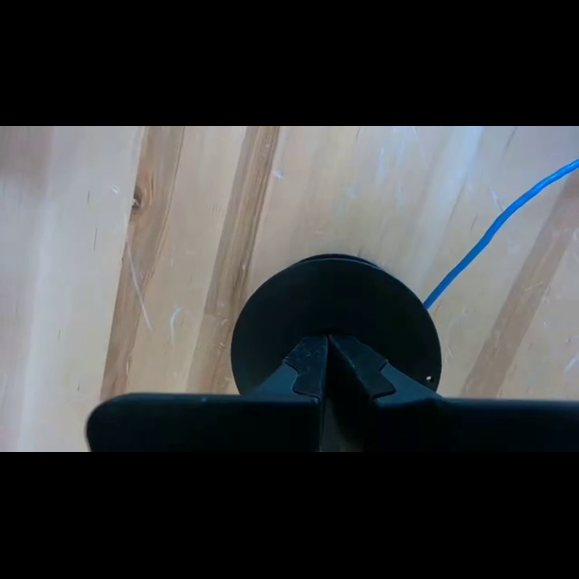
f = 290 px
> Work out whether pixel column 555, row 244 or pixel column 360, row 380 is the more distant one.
Pixel column 555, row 244
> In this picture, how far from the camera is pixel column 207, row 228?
12.4 cm
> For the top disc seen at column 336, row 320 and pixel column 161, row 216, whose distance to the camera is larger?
Pixel column 161, row 216
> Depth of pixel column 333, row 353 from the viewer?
8.6 cm
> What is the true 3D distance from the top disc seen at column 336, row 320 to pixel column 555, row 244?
8.8 cm
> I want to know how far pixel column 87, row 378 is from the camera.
14.1 cm
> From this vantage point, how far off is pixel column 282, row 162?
11.7 cm
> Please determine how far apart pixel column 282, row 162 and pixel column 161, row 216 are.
5.6 cm
